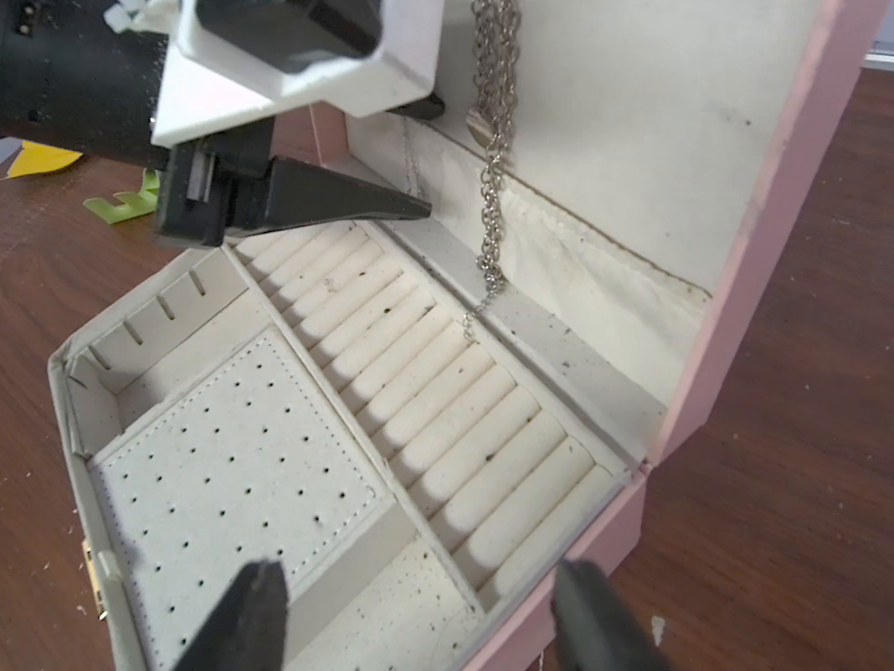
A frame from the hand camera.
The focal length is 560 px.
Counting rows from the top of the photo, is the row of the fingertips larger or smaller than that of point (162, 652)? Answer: Smaller.
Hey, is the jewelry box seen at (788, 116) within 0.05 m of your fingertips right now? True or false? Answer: False.
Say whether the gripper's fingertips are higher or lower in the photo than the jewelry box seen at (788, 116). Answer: Lower.
